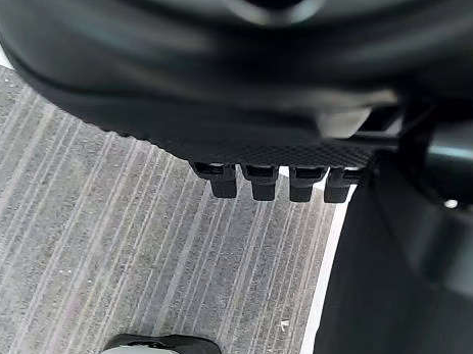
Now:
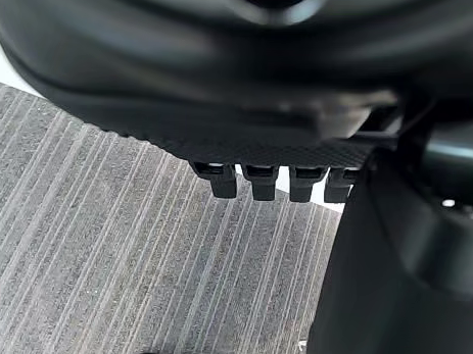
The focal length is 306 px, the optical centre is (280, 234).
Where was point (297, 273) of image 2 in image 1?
[280, 253]
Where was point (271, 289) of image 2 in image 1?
[253, 269]
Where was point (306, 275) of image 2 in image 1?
[290, 256]
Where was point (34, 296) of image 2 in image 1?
[5, 275]
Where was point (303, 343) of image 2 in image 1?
[286, 323]
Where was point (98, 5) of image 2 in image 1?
on the gripper
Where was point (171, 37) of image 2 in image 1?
on the gripper
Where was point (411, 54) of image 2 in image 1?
on the gripper
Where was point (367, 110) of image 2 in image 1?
on the gripper
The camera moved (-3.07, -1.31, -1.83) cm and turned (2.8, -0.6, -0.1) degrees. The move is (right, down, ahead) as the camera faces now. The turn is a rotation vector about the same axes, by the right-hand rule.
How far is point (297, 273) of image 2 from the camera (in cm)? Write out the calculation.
In image 1: (280, 253)
Lens distortion: small
Corrected for the turn = (280, 253) rotated by (-2.8, 0.6, 0.1) degrees = (283, 268)
Parallax in x = 283 − 297 = -14 px
Pixels from centre = 283 − 280 = 3 px
Depth = (focal length × move right − pixels from centre × move ahead) ÷ parallax = (306 × (-3.07) − 3 × (-1.83)) ÷ (-14) = (-939.42 − (-5.49)) ÷ (-14) = -933.93 ÷ (-14) = 66.7 cm
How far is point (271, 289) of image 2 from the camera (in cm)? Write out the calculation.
In image 1: (253, 269)
Lens distortion: small
Corrected for the turn = (253, 269) rotated by (-2.8, 0.6, 0.1) degrees = (256, 284)
Parallax in x = 256 − 271 = -15 px
Pixels from centre = 256 − 280 = -24 px
Depth = (focal length × move right − pixels from centre × move ahead) ÷ parallax = (306 × (-3.07) − (-24) × (-1.83)) ÷ (-15) = (-939.42 − 43.92) ÷ (-15) = -983.34 ÷ (-15) = 65.6 cm
